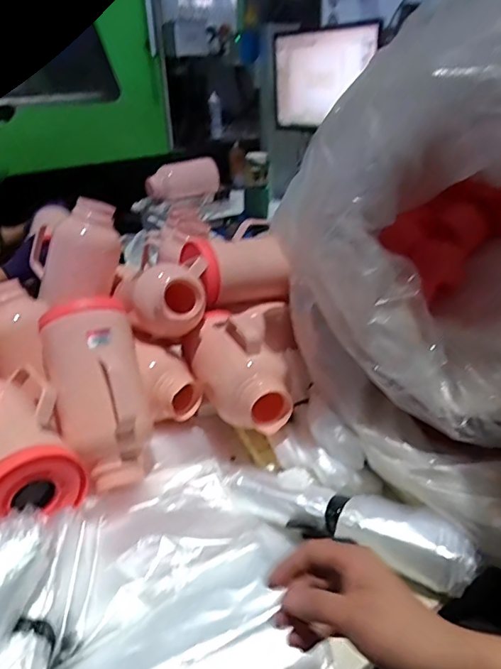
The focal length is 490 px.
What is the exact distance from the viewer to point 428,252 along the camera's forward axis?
2.770 ft

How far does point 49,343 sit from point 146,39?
5.436ft

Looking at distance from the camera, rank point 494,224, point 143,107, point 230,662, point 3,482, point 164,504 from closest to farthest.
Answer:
point 230,662 < point 3,482 < point 164,504 < point 494,224 < point 143,107

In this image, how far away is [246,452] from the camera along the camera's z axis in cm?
80.6

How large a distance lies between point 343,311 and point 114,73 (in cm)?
172.8

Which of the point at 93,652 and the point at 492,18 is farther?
the point at 492,18

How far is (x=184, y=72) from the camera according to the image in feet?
6.915

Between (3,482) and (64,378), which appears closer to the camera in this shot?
(3,482)

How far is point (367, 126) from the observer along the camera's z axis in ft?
1.761

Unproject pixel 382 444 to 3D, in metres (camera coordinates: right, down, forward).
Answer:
(0.176, 0.146, 0.652)

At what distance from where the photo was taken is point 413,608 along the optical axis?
35.0 cm

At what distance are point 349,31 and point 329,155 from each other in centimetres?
108.4

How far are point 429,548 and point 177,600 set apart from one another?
0.981ft

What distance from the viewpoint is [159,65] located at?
1.954 meters

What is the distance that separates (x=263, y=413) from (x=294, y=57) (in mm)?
1351

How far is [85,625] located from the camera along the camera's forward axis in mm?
531

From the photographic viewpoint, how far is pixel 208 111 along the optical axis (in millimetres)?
2435

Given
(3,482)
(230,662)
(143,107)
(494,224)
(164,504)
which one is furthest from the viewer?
(143,107)

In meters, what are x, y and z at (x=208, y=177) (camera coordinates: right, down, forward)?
(-0.152, -0.562, 1.766)

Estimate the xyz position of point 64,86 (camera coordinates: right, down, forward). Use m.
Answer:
(-0.701, -0.934, 1.850)

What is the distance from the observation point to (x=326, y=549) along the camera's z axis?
1.294 feet

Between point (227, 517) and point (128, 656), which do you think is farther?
point (227, 517)

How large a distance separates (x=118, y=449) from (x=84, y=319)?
186 mm
